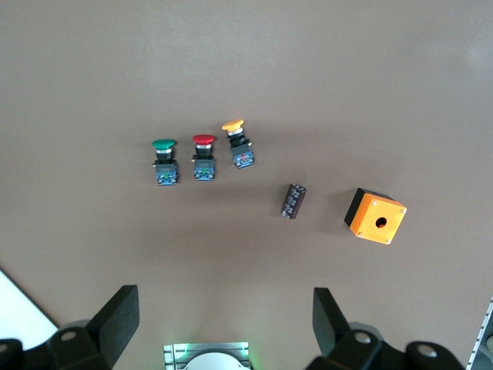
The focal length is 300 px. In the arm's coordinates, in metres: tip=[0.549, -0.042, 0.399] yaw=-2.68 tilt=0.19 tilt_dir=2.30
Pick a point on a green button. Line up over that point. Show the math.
Green button: at (163, 144)
Going straight down, the gripper lands at: (229, 154)
Error right in the picture ≈ -0.111 m
Error up in the picture ≈ 0.025 m
Picture right, in the arm's axes = (cos(yaw), sin(yaw)) = (cos(-2.68), sin(-2.68)) = (-0.895, -0.445)
Picture up, in the arm's axes = (-sin(yaw), cos(yaw)) = (0.445, -0.895)
Move = error right × picture right + error up × picture up = -0.111 × (-0.895, -0.445) + 0.025 × (0.445, -0.895) = (0.110, 0.027) m
Goal = tip + move = (0.549, -0.042) + (0.110, 0.027) = (0.659, -0.015) m
Length of the move = √(0.110² + 0.027²) = 0.113 m
Lined up already (within 0.02 m)? 0.113 ≥ 0.02, so no
